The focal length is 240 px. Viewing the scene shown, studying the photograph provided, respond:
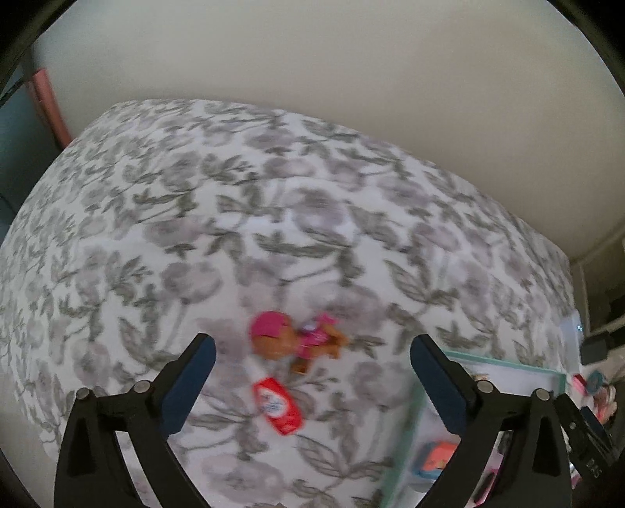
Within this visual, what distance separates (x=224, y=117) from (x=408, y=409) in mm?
503

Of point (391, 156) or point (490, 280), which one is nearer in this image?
point (490, 280)

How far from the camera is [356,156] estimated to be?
0.32 m

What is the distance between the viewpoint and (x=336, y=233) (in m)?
0.26

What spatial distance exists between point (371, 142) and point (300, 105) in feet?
0.50

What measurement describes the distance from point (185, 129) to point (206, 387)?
40.3 cm

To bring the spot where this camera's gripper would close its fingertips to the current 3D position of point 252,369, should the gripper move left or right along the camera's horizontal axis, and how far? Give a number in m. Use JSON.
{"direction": "left", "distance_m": 0.049}

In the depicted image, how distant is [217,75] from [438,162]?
46.7 centimetres

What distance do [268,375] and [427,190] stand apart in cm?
31.5

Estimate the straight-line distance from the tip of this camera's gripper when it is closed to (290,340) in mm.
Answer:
59

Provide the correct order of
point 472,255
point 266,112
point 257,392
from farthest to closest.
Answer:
point 266,112 > point 472,255 > point 257,392

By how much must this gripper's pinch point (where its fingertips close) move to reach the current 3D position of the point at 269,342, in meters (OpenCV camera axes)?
(-0.032, 0.021, 0.045)

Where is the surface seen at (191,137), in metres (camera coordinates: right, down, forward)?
(-0.199, -0.218, 0.319)

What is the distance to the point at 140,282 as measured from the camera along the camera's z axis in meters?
0.21

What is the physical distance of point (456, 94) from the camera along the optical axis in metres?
0.25

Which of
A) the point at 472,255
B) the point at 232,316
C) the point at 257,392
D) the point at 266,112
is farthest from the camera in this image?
the point at 266,112

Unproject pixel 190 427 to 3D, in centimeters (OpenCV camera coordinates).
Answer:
(-11.1, 14.6, 16.4)

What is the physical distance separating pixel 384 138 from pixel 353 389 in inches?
15.46

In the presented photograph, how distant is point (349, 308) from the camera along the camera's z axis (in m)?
0.23

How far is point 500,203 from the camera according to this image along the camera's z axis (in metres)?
0.36

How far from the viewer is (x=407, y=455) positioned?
5.81 inches

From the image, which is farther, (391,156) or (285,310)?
(391,156)

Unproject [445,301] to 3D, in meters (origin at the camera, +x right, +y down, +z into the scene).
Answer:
(0.151, 0.037, 0.240)

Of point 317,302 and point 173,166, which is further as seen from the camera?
point 173,166

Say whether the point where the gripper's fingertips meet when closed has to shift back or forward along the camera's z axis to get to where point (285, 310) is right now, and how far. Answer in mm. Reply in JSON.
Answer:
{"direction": "forward", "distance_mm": 91}

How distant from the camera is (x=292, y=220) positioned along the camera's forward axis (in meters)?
0.26

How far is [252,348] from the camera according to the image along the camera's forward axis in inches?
7.96
